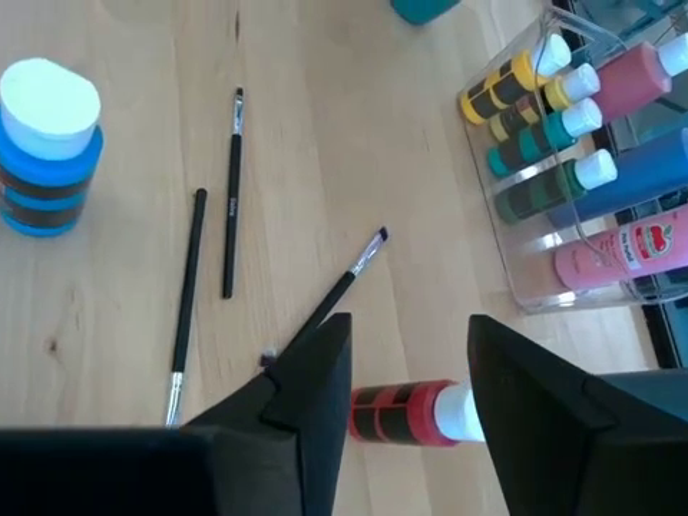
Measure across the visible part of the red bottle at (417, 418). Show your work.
Actual size ≈ 3.2 cm
Endpoints: (417, 381), (417, 445)
Size in pixels = 445 − 381 = 64 px
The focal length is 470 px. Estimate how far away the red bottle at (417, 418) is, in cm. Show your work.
Depth = focal length × actual size ÷ size in pixels = 470 × 3.2 ÷ 64 = 23.5 cm
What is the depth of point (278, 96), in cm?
32.6
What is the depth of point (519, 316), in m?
0.417
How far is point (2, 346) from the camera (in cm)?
20.1
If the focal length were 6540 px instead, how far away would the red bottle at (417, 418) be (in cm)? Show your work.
Depth = focal length × actual size ÷ size in pixels = 6540 × 3.2 ÷ 64 = 327.0 cm
